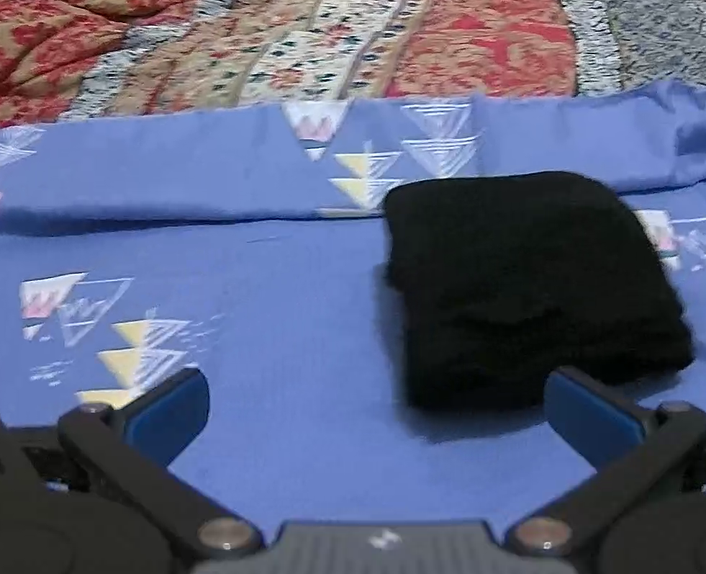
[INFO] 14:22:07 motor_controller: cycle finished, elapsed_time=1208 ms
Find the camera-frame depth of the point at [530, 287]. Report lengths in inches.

12.6

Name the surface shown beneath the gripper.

It is a blue fabric sheet printed with white, yellow and pink triangle designs.

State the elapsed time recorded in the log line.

The elapsed time recorded is 1208 ms.

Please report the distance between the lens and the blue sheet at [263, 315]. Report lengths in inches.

17.0

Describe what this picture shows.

A folded black cloth lies on a blue patterned sheet in front of a robotic gripper, with a colorful red, beige and grey patterned fabric in the background.

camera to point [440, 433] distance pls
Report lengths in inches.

13.2

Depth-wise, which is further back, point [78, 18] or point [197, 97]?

point [78, 18]

